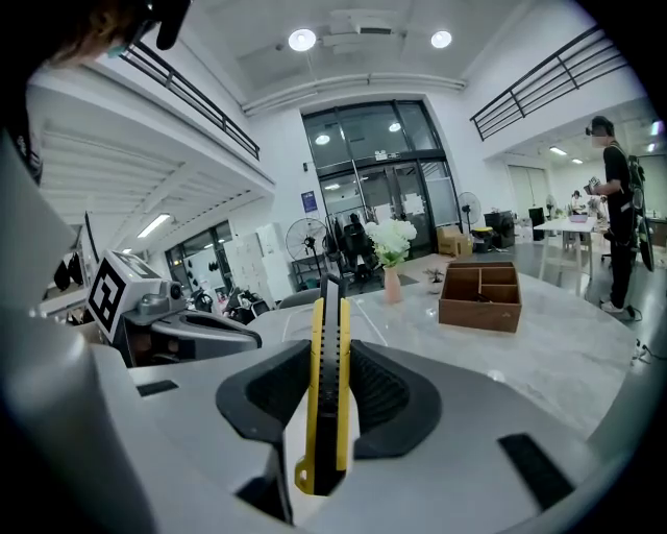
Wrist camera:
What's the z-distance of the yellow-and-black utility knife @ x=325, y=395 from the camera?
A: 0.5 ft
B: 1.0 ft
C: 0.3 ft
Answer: C
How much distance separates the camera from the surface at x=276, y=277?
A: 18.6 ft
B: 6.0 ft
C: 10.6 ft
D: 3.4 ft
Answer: C
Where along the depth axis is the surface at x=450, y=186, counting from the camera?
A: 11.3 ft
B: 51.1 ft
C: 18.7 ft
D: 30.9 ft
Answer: A
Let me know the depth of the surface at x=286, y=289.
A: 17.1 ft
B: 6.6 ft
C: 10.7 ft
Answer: C
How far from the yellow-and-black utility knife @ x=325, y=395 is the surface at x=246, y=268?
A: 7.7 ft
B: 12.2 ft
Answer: B
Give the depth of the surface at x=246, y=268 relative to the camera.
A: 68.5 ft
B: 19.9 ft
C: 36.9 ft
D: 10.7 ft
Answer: D
